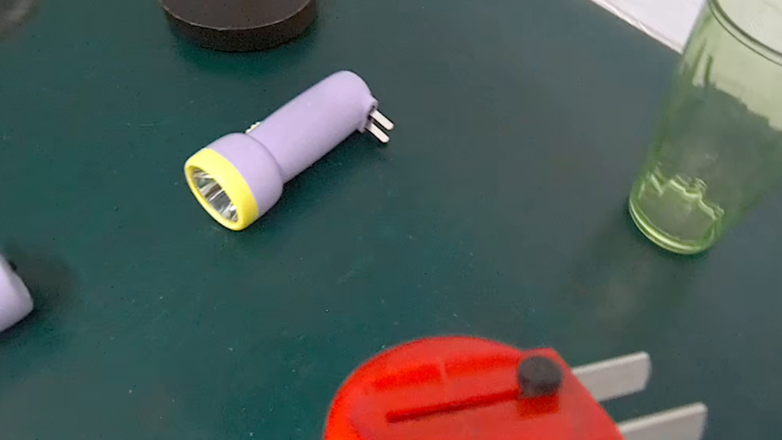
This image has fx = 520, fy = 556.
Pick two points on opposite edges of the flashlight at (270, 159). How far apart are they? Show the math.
Physical span ~ 12.3 cm
Edge pixels: (200, 202), (374, 98)
Span in pixels = sqrt((374 - 200)**2 + (202 - 98)**2) = 203 px
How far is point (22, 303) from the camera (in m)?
0.249
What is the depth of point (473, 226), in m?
0.336
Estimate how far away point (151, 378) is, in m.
0.255
